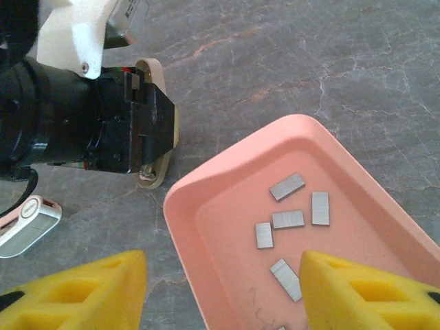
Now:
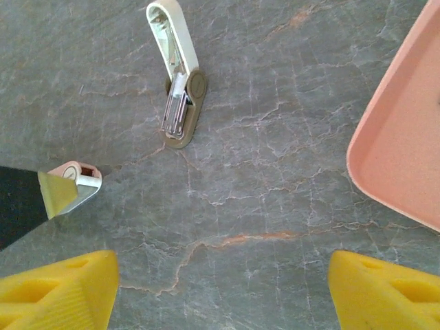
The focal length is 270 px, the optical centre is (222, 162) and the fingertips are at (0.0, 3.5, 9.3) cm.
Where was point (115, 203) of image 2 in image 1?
[79, 241]
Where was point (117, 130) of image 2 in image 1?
[92, 172]
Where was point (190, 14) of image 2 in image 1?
[172, 83]
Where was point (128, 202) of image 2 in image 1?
[93, 240]
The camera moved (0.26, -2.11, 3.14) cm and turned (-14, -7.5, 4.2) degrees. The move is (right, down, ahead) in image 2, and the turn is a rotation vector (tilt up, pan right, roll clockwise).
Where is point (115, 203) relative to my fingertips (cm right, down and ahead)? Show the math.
Same point in image 1: (79, 241)
Lens distortion: small
Corrected for the turn = (79, 241) rotated by (14, 7.5, -4.2) degrees = (130, 178)
Disparity in y = 178 − 203 = -25 px
Pixels from centre = 178 − 162 = 16 px
Depth = (focal length × move down − pixels from centre × move ahead) ÷ disparity = (270 × (-2.11) − 16 × 3.14) ÷ (-25) = (-569.7 − 50.24) ÷ (-25) = -619.94 ÷ (-25) = 24.8 cm
Right of the camera = (x − centre x) × depth ÷ focal length = (115 − 222) × 24.8 ÷ 270 = -9.8 cm
Down from the camera = (y − centre y) × depth ÷ focal length = (203 − 162) × 24.8 ÷ 270 = 3.8 cm
From the fingertips = (right, down, depth) − fingertips = (-9.8, 3.8, 24.8) − (0.0, 3.5, 9.3) = (-9.8, 0.3, 15.5) cm
Would the fingertips close on that exact spot? no
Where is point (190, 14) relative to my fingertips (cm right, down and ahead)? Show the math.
Same point in image 1: (172, 83)
Lens distortion: small
Corrected for the turn = (172, 83) rotated by (14, 7.5, -4.2) degrees = (196, 10)
Disparity in x = 196 − 190 = 6 px, too small to triangulate
Depth by eye ≈ 26.3 cm
Right of the camera ≈ -3.2 cm
Down from the camera ≈ -14.6 cm
From the fingertips = (right, down, depth) − fingertips = (-3.2, -14.6, 26.3) − (0.0, 3.5, 9.3) = (-3.2, -18.1, 17.0) cm
Would the fingertips close on that exact spot? no
